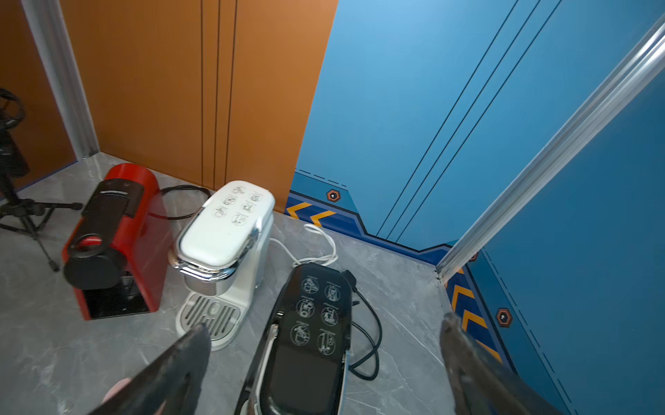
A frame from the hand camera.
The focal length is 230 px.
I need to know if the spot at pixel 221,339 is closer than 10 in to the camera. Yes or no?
No
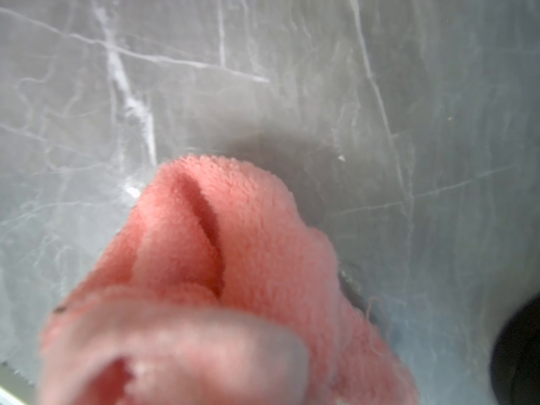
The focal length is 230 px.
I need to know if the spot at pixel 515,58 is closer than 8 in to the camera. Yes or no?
Yes
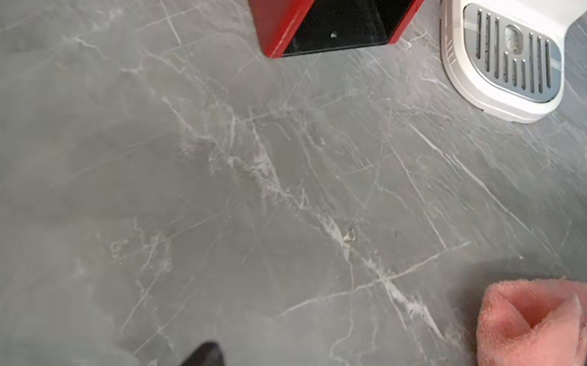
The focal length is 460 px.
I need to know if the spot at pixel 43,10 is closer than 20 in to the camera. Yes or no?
Yes
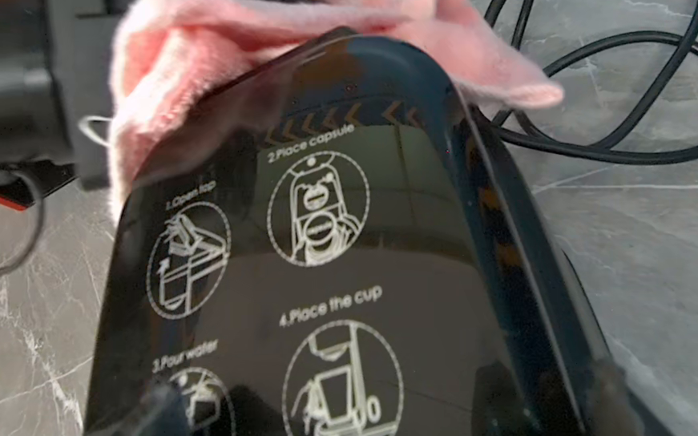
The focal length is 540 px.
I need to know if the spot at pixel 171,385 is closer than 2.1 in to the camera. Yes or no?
No
